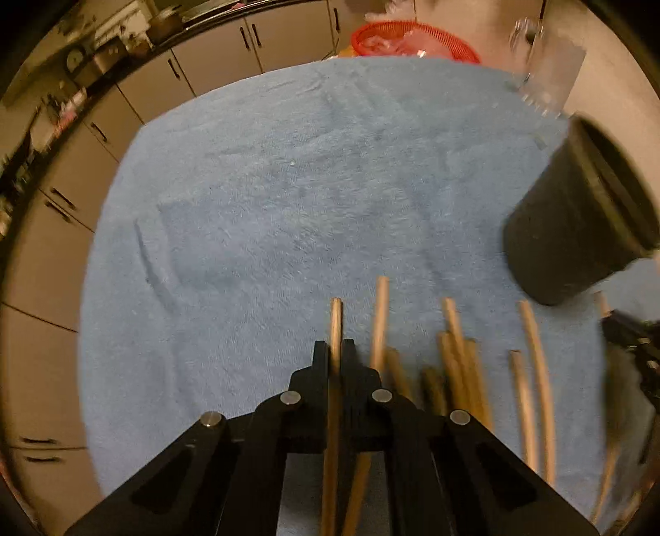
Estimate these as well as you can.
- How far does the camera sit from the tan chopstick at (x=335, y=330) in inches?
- 5.0 in
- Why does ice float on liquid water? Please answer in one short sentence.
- Ice floats because it is less dense than liquid water.
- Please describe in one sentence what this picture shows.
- A black gripper is positioned over a blue cloth-covered surface with several thin wooden sticks and a dark cup-shaped container, with kitchen cabinets and a red basket in the background.
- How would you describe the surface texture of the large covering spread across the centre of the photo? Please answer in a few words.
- Soft, fuzzy and slightly wrinkled
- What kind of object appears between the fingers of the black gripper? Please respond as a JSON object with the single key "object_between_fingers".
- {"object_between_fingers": "thin wooden stick"}
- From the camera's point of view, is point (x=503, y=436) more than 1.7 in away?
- Yes
